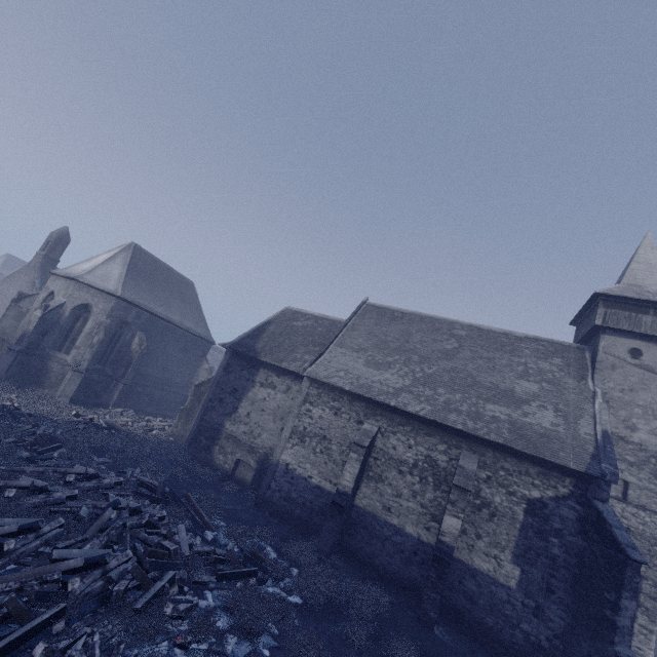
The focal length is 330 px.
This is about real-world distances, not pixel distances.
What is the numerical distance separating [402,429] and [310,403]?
4.91 metres

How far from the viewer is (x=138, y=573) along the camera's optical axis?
7609 millimetres

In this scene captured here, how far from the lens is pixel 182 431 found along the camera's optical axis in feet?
74.2

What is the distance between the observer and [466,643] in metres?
11.4

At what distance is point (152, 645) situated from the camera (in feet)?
21.4

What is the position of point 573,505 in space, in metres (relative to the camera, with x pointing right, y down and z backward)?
(8.95, 6.47, -12.01)

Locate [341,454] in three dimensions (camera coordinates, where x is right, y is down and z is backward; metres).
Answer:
(0.61, 6.02, -15.73)

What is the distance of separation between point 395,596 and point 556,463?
8.00 meters

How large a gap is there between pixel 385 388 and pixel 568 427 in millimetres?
7671

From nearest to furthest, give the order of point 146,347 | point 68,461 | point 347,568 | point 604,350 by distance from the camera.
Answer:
point 68,461 < point 347,568 < point 604,350 < point 146,347

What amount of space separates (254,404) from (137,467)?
6.33 meters

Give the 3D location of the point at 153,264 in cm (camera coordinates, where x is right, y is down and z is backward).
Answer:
(-1452, -532, -2725)

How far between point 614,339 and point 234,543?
18554 mm

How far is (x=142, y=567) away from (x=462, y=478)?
10877 millimetres

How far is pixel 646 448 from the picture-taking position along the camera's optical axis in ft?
44.7

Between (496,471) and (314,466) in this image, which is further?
(314,466)

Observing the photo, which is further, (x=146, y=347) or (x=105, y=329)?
(x=146, y=347)

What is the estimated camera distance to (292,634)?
8.48 meters

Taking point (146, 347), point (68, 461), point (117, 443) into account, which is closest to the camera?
point (68, 461)

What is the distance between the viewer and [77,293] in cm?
2177

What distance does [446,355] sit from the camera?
17.7m

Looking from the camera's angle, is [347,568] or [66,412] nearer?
[347,568]

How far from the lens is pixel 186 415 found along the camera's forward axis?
22938mm
